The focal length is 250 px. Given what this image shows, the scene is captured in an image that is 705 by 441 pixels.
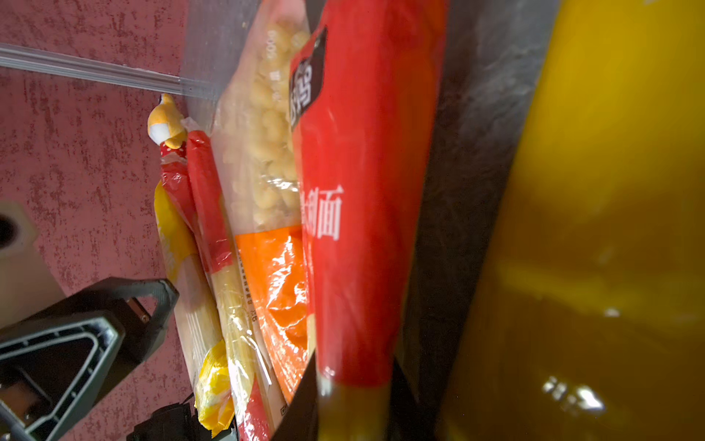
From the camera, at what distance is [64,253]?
57.8 cm

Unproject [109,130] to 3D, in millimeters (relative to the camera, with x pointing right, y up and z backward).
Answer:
(-634, 208, -658)

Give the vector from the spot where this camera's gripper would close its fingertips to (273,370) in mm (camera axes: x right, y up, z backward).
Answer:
(-52, -54, -83)

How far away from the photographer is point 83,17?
0.52 metres

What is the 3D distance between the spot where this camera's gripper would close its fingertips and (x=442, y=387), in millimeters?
50

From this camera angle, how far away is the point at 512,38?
0.08 metres

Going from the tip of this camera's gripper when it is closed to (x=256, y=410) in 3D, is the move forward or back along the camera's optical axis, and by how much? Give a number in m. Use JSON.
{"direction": "forward", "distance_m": 0.080}

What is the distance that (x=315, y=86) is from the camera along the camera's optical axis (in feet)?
0.21

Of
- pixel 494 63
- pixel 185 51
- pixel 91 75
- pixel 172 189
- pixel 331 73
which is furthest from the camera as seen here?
pixel 91 75

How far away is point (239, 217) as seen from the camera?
16.8 cm

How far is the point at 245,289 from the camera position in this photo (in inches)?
7.36

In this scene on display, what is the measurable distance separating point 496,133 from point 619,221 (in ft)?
0.15

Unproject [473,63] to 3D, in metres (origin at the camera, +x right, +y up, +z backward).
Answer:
(0.044, 0.049, -0.086)

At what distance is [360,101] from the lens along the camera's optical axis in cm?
5.6

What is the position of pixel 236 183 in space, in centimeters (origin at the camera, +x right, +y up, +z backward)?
(-7.5, 1.9, -16.7)

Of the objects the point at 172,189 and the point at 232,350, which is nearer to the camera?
the point at 232,350

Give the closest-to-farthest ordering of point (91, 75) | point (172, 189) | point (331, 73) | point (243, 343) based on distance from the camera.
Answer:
point (331, 73) → point (243, 343) → point (172, 189) → point (91, 75)

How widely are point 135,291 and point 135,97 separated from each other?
0.79m

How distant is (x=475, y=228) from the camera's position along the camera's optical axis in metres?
0.09

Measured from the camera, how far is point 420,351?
0.386 ft

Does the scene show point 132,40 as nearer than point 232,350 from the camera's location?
No

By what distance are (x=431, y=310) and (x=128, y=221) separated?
0.83 meters

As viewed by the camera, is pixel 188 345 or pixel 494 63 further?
pixel 188 345

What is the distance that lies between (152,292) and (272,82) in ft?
0.49

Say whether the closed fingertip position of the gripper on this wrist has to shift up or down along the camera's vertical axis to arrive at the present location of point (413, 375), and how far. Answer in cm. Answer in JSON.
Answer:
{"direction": "down", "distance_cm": 2.1}

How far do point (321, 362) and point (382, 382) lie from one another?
1.6 centimetres

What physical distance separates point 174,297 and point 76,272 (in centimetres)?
67.8
